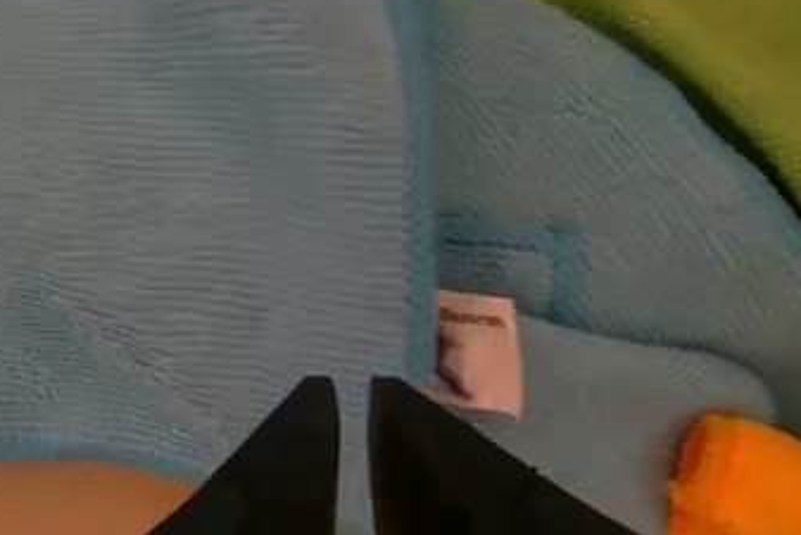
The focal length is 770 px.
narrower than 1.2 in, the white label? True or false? True.
